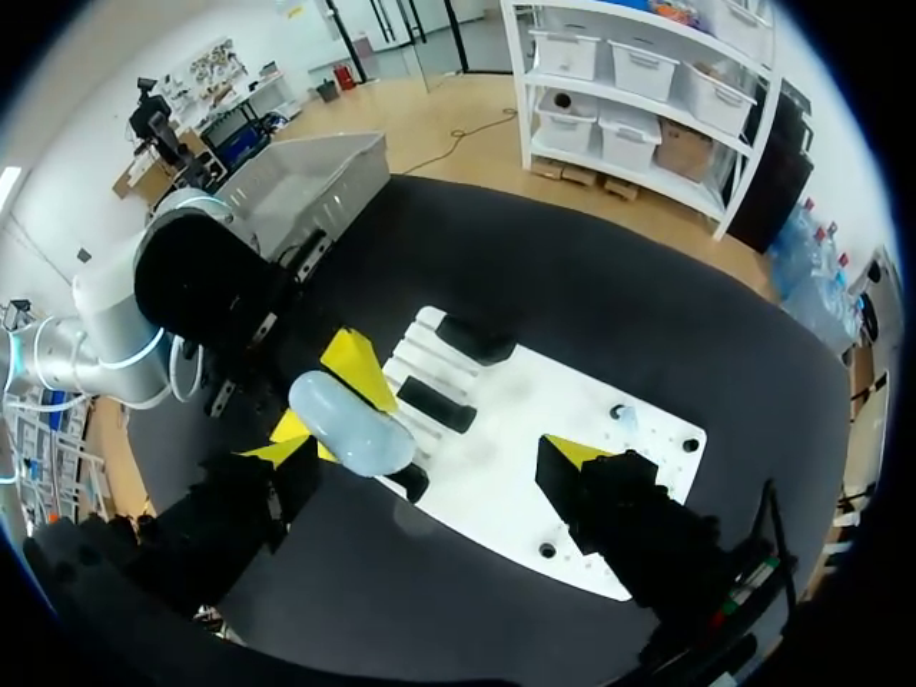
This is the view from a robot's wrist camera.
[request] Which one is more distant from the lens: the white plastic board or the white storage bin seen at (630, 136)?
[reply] The white storage bin.
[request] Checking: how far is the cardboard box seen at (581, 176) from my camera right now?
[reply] 1306 millimetres.
